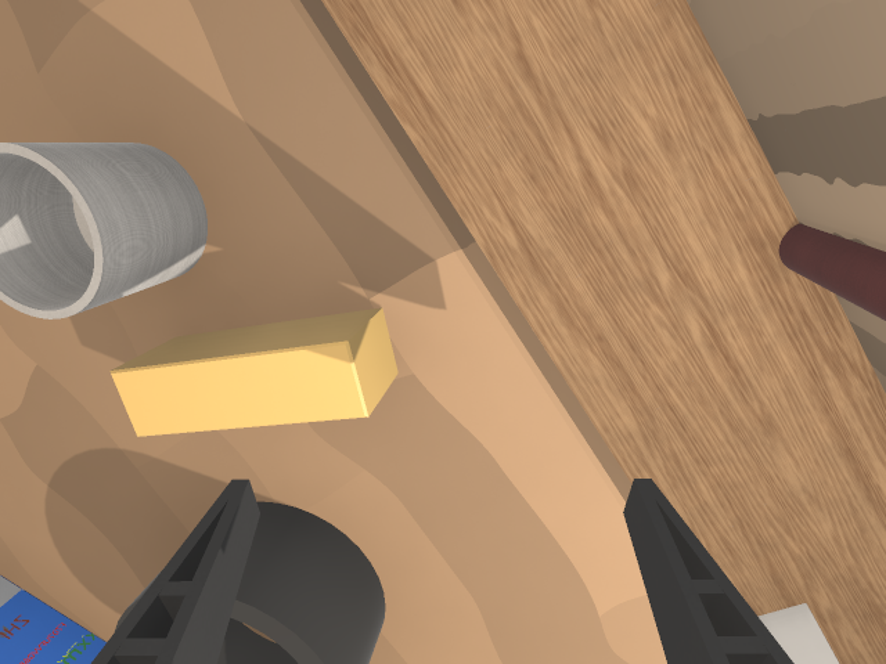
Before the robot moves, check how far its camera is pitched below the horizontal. 67°
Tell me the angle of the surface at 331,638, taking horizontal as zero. 90°
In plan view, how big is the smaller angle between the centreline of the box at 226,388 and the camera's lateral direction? 11°
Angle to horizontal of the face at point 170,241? 90°
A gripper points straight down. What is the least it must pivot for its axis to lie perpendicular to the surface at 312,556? 90°
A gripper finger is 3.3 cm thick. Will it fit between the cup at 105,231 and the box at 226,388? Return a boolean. False
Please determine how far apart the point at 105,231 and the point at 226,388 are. 5.6 cm
